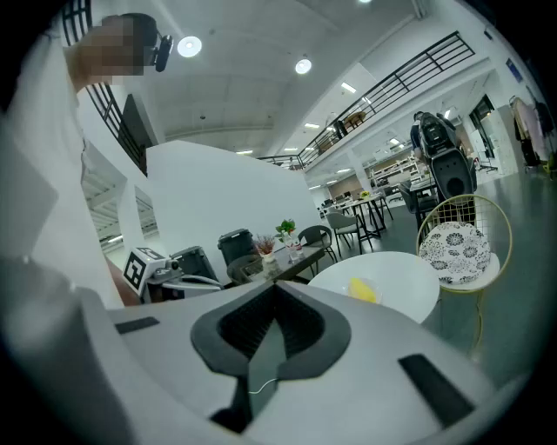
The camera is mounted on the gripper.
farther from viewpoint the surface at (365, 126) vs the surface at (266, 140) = surface at (266, 140)
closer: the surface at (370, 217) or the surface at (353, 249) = surface at (353, 249)
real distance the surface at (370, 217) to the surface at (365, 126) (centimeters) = 274
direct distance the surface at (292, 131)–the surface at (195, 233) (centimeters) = 601
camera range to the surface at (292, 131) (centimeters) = 559
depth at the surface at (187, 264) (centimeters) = 160
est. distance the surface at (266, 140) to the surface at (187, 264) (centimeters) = 719
